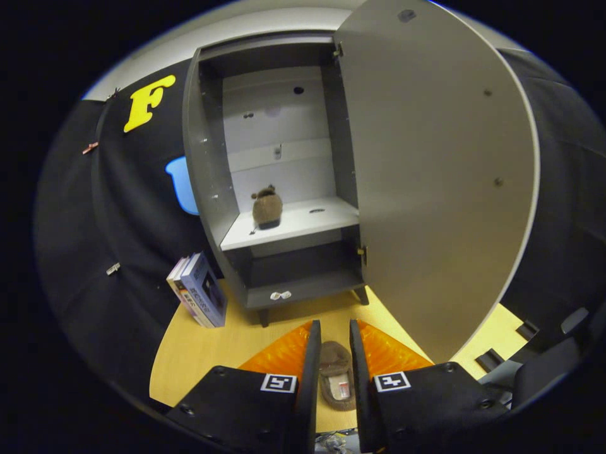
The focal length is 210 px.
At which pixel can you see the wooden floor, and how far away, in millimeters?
(198, 359), 412 millimeters

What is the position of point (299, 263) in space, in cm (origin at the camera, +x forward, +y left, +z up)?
(66.9, 1.3, -13.6)

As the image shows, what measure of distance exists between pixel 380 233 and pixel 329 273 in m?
0.269

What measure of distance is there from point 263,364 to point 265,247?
2.242 ft

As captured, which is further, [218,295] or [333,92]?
[218,295]

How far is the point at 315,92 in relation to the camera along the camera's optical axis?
57.2 centimetres

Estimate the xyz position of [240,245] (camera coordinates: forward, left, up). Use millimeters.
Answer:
(451, 141, -46)

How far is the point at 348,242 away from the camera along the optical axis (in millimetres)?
682

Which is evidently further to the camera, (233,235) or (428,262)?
(233,235)

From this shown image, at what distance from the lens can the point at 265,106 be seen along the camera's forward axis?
0.577m

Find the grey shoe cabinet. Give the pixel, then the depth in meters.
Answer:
(204, 164), 0.411 meters

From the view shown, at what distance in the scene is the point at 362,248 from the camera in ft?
1.562

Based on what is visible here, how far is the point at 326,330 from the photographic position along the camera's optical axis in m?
0.504

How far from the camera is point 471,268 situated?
161 mm

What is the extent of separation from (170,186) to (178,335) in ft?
1.972

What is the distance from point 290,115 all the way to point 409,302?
2.283 feet

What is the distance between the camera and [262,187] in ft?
2.264

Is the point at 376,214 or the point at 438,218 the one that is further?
the point at 376,214

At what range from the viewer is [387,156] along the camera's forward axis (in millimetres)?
277
